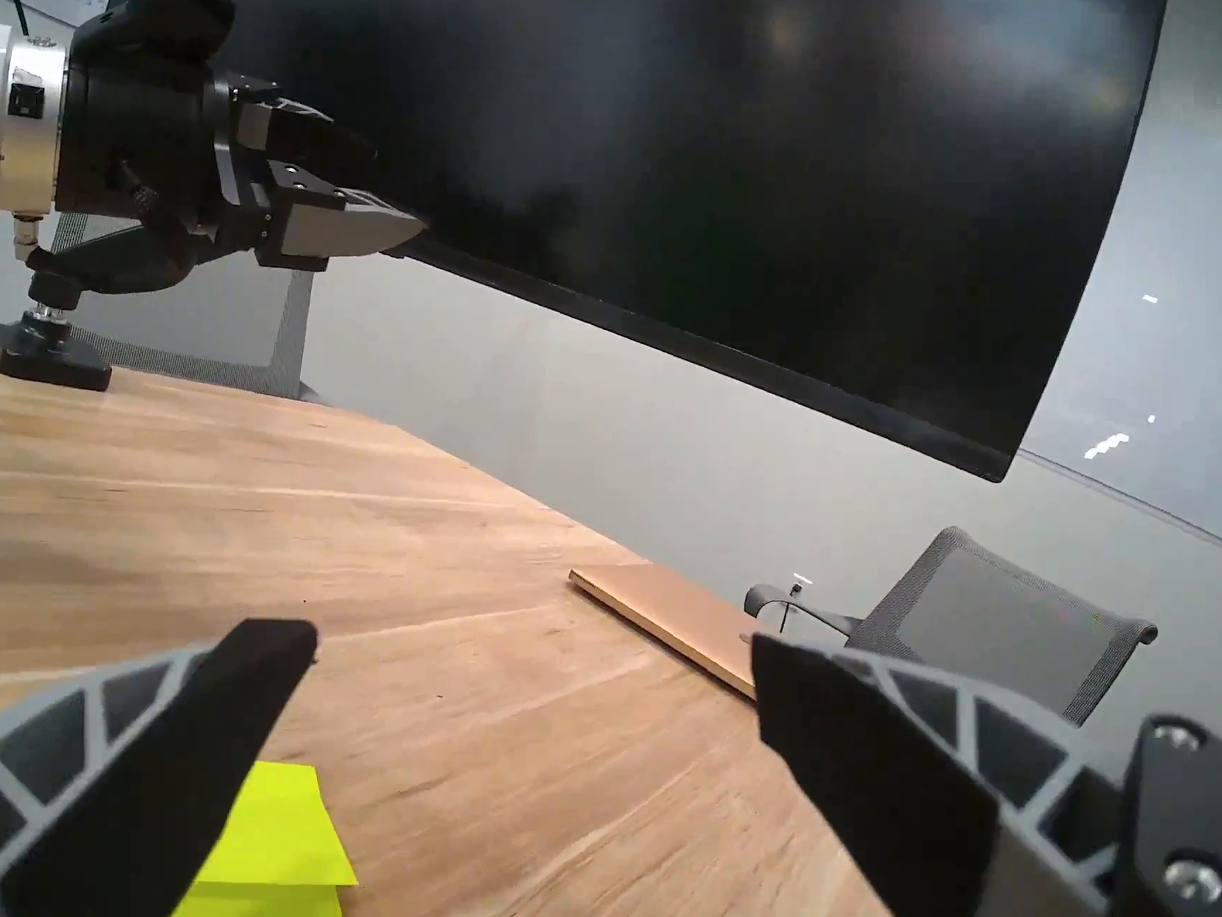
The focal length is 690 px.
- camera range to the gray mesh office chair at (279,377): 128.6 centimetres
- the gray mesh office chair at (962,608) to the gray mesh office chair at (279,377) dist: 132.3 centimetres
